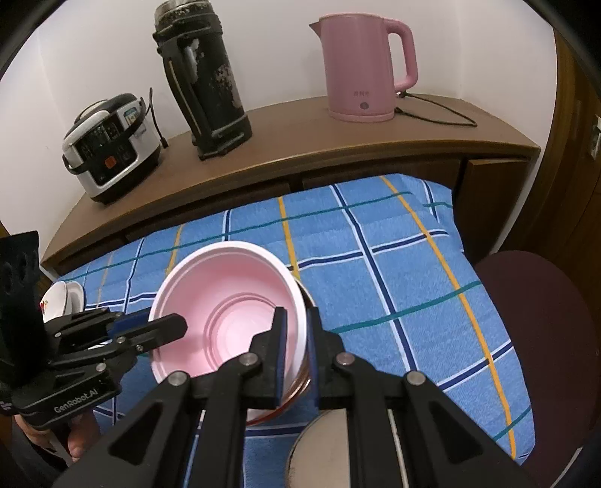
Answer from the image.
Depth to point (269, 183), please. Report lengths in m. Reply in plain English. Looking through the camera, point (269, 183) is about 0.344 m away.
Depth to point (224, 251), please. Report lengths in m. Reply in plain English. Looking through the camera, point (224, 251) is about 0.154 m away.
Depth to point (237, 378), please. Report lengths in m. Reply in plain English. Looking through the camera, point (237, 378) is about 0.069 m away.
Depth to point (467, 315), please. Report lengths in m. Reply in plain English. Looking through the camera, point (467, 315) is about 0.172 m away.
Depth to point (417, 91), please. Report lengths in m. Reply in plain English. Looking through the camera, point (417, 91) is about 0.553 m away.
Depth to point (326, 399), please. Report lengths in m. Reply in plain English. Looking through the camera, point (326, 399) is about 0.066 m away.
